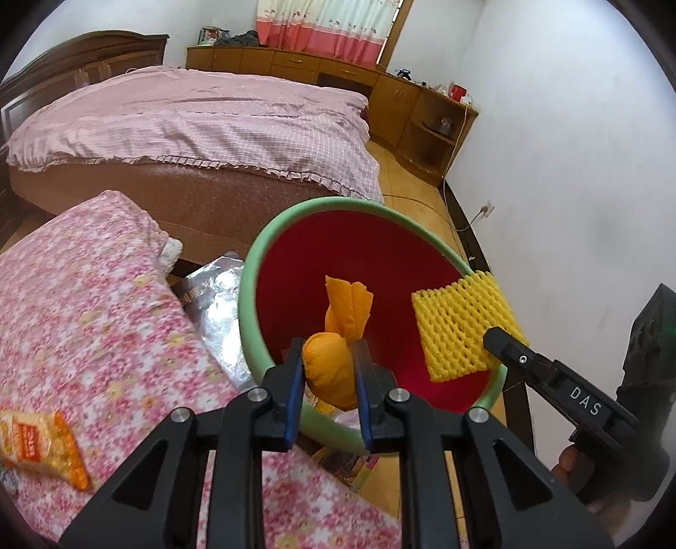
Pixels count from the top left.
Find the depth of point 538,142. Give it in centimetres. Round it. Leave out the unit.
89
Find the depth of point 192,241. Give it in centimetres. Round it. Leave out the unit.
62
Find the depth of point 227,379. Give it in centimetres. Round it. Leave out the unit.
15
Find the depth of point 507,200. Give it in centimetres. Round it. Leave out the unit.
115
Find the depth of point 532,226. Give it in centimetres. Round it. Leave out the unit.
95
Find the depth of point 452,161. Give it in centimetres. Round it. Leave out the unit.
185
